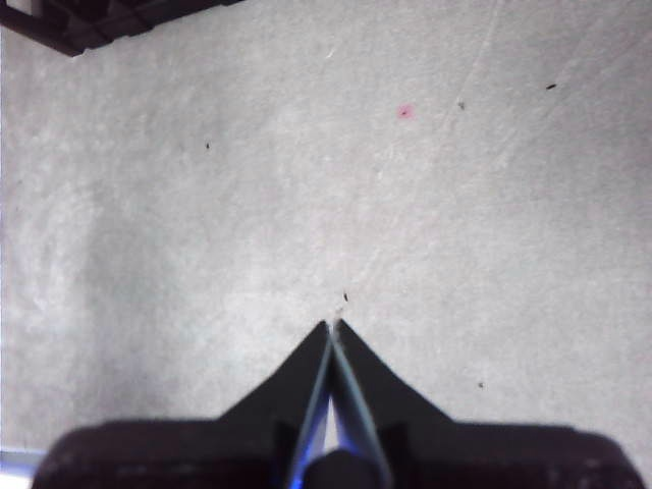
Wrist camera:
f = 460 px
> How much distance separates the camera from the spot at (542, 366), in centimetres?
28 centimetres
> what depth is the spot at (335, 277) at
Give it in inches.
13 inches
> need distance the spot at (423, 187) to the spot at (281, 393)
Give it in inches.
9 inches
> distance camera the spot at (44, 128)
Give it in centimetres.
43 centimetres
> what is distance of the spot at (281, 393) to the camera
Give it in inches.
3 inches
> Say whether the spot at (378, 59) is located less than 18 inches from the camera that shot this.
yes
